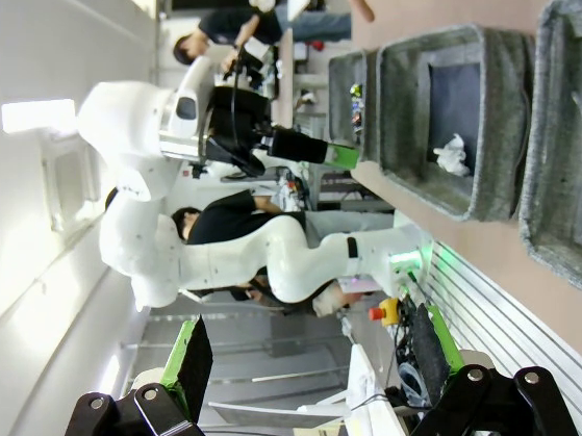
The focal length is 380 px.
delta depth the surface at (287, 78) vs the surface at (149, 114) in feet? Return JSON.
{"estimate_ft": 6}
the depth at the surface at (138, 61) in feet? Return JSON.
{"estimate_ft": 15}
Estimate the camera's range to the surface at (318, 170). Use feet. Return JSON.
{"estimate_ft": 7}
Could you check if the surface at (424, 43) is closer to the camera than 1 foot? Return JSON.
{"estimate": false}
